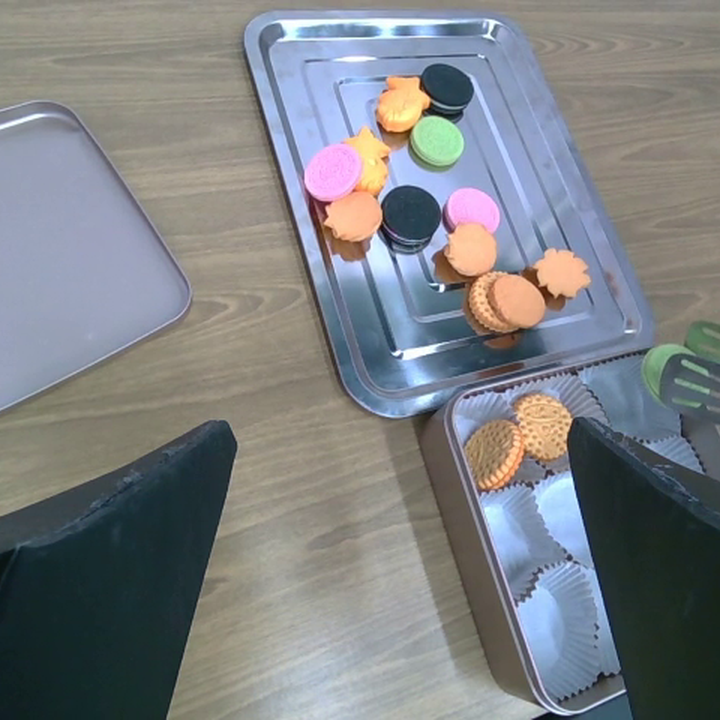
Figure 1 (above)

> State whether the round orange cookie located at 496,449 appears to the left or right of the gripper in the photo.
right
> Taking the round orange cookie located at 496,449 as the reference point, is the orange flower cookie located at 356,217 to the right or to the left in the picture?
left
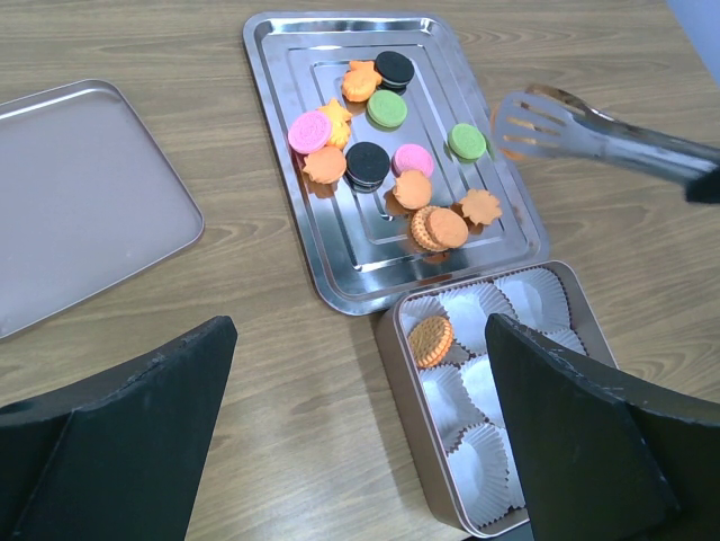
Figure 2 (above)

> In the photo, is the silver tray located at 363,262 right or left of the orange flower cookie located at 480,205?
left
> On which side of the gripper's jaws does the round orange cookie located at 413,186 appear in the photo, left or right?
right
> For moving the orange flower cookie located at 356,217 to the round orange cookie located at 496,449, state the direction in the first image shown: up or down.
down
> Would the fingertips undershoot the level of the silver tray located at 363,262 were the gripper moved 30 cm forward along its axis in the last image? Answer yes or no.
no
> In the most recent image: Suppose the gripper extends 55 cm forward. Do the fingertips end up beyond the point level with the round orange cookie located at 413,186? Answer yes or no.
yes
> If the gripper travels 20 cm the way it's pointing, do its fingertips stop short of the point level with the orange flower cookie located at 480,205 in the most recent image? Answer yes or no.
yes
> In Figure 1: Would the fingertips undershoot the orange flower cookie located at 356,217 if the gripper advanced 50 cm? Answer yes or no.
no
